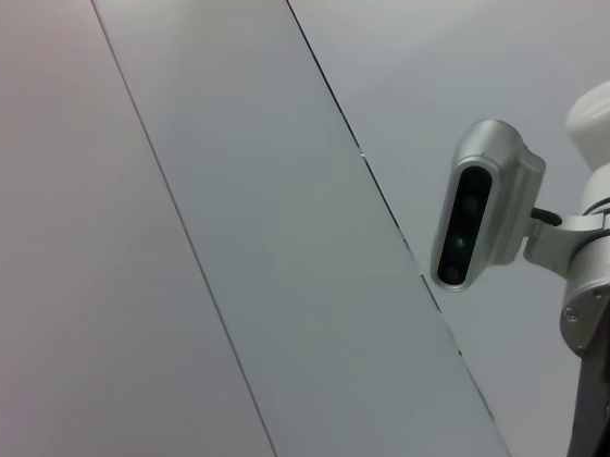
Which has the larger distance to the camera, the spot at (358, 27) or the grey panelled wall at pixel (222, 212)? The spot at (358, 27) is more distant.
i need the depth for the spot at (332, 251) That's 81.2 centimeters.
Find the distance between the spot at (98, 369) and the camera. Around 51.3 centimeters.
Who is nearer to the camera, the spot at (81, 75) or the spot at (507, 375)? Closer: the spot at (81, 75)
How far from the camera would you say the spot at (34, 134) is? About 56.1 centimeters.
